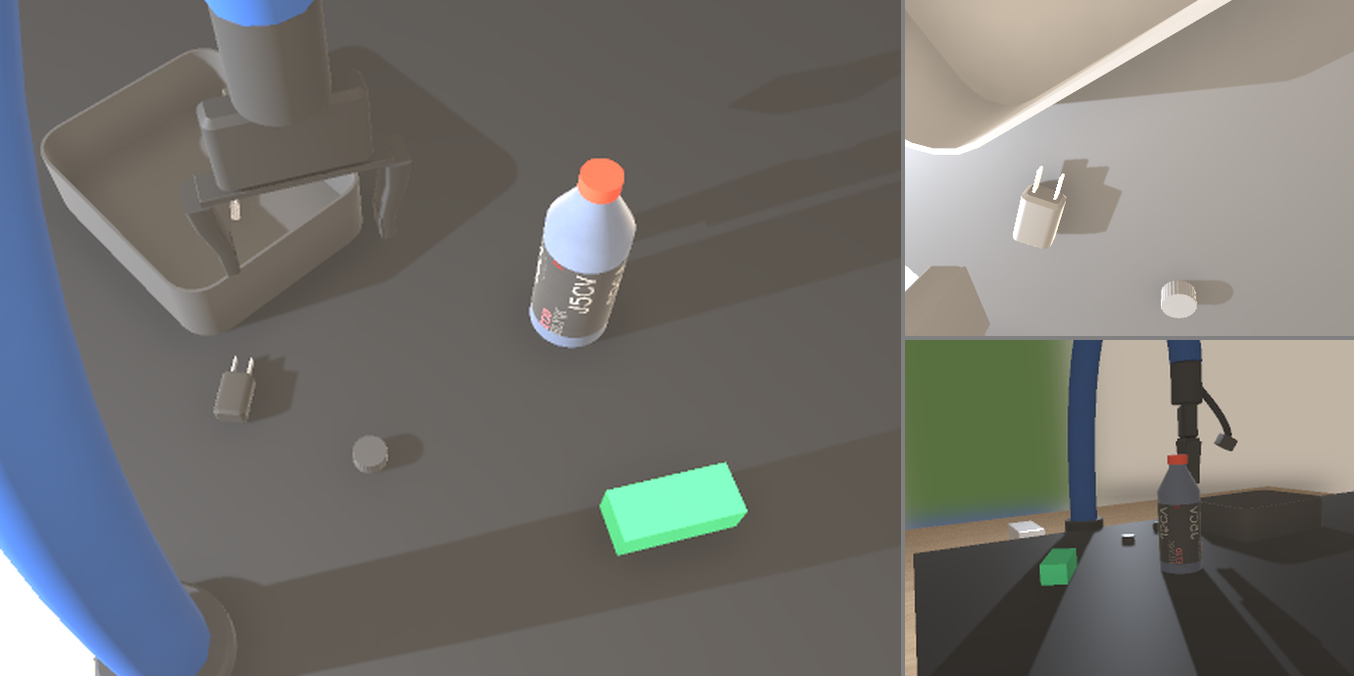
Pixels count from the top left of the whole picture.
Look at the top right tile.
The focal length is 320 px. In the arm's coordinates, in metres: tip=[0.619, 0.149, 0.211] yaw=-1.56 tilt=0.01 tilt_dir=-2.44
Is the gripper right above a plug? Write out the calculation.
Plug: pixel (1039, 213)
Going straight down, the gripper lands at: (1168, 138)
Gap right in the picture: about -0.075 m
Gap up in the picture: about -0.038 m
Picture right, in the arm's axes = (cos(yaw), sin(yaw)) = (cos(-1.56), sin(-1.56)) = (0.011, -1.000)
Picture up, in the arm's axes = (-sin(yaw), cos(yaw)) = (1.000, 0.011)
Move = gap right * picture right + gap up * picture up = -0.075 * (0.011, -1.000) + (-0.038) * (1.000, 0.011) = (-0.039, 0.075) m
Target = tip + move = (0.619, 0.149) + (-0.039, 0.075) = (0.580, 0.224) m
Length of the move = sqrt((-0.039)^2 + 0.075^2) = 0.085 m
Lined up (within 0.02 m)? 0.085 >= 0.02, so no
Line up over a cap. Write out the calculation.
Cap: pixel (1178, 299)
Going straight down, the gripper lands at: (1168, 138)
Gap right in the picture: about 0.006 m
Gap up in the picture: about -0.116 m
Picture right, in the arm's axes = (cos(yaw), sin(yaw)) = (cos(-1.56), sin(-1.56)) = (0.011, -1.000)
Picture up, in the arm's axes = (-sin(yaw), cos(yaw)) = (1.000, 0.011)
Move = gap right * picture right + gap up * picture up = 0.006 * (0.011, -1.000) + (-0.116) * (1.000, 0.011) = (-0.116, -0.007) m
Target = tip + move = (0.619, 0.149) + (-0.116, -0.007) = (0.503, 0.142) m
Length of the move = sqrt((-0.116)^2 + (-0.007)^2) = 0.116 m
Already lined up (within 0.02 m)? 0.116 >= 0.02, so no
